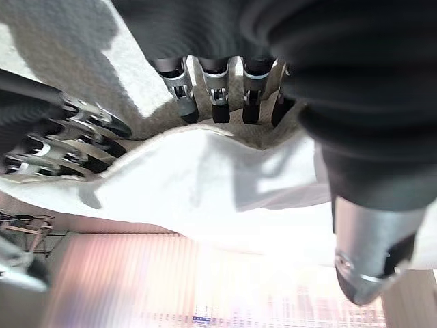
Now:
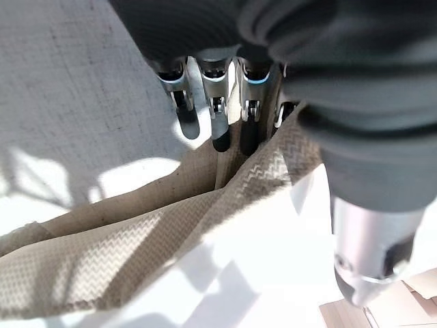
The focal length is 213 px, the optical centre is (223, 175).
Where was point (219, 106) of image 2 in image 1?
moved
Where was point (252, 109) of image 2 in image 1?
moved
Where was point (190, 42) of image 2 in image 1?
on the gripper
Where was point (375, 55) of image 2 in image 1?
on the gripper
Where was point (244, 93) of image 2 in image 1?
moved
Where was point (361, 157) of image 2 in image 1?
on the gripper
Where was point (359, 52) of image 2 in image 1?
on the gripper
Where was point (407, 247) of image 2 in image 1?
on the gripper
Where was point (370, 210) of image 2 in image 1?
on the gripper
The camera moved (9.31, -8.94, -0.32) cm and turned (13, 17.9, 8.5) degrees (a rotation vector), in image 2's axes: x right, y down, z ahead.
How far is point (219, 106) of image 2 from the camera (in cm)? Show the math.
In image 1: it moved, so can't triangulate
Estimated depth ≈ 13.8 cm
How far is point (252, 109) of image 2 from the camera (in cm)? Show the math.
In image 1: it moved, so can't triangulate
Estimated depth ≈ 13.3 cm
